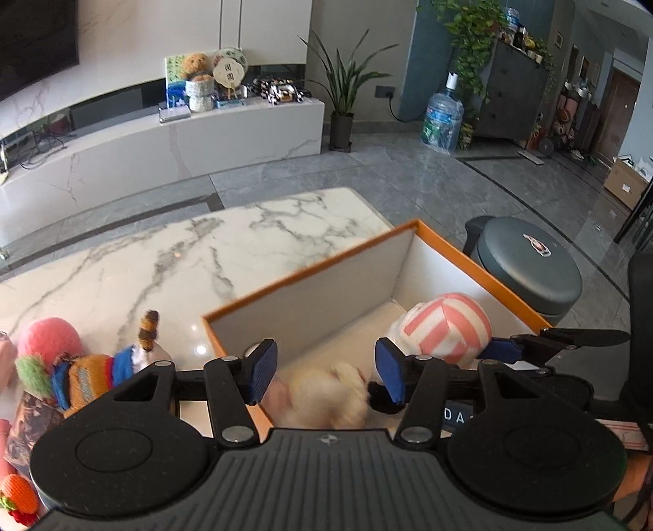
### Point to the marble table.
(163, 262)

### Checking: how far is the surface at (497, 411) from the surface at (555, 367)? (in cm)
10.2 centimeters

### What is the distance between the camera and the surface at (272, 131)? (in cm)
136.7 centimeters

